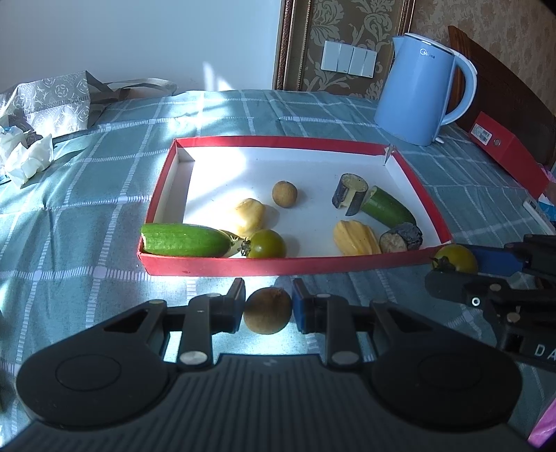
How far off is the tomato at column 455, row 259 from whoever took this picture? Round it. 5 inches
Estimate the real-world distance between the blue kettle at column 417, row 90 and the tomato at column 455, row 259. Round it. 17 inches
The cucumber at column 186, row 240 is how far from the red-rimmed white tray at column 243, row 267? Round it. 2 inches
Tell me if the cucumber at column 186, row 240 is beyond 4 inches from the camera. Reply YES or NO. YES
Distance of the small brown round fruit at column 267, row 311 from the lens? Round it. 5 inches
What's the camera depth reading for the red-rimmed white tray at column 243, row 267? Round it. 8 inches
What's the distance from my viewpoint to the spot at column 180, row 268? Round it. 8 inches
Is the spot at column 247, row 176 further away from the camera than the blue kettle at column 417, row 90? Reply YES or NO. NO
